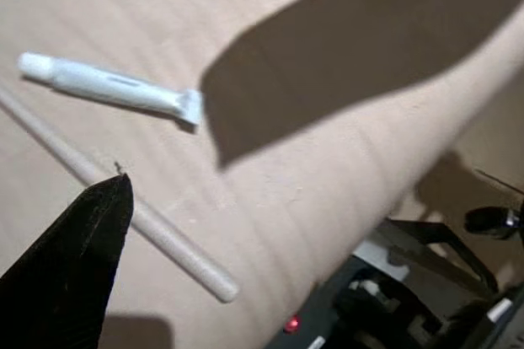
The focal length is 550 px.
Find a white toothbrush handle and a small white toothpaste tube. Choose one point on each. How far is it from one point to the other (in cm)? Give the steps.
White toothbrush handle: pixel (150, 222), depth ≈ 21.8 cm
Small white toothpaste tube: pixel (90, 82), depth ≈ 21.8 cm
Gap across the image ≈ 6.1 cm
Depth gap = 21.8 − 21.8 = 0.0 cm
Total distance = √(gap across the image² + depth gap²) = √(6.1² + 0.0²) = 6.1 cm
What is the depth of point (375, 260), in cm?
81.3
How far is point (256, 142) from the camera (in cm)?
23.9
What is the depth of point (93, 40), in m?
0.225
